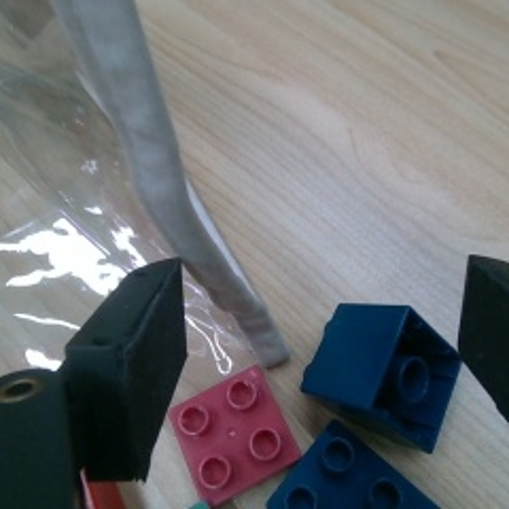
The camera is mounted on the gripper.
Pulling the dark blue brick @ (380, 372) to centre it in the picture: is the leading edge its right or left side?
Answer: left
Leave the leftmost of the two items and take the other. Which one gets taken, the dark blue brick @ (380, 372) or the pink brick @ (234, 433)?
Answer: the dark blue brick
